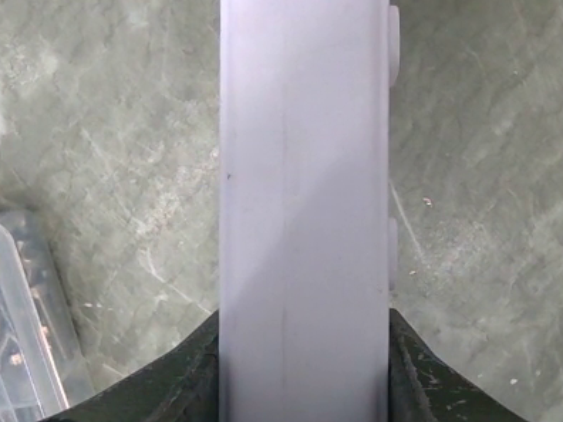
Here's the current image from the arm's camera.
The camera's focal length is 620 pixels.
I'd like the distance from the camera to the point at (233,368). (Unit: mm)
About 105mm.
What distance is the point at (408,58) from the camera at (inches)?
Maybe 8.8in.
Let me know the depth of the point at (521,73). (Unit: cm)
Estimated at 22.2cm.
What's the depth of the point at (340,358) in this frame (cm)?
The depth is 10.3cm.
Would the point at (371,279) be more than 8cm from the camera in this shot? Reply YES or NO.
YES.
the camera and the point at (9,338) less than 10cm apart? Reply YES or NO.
NO.
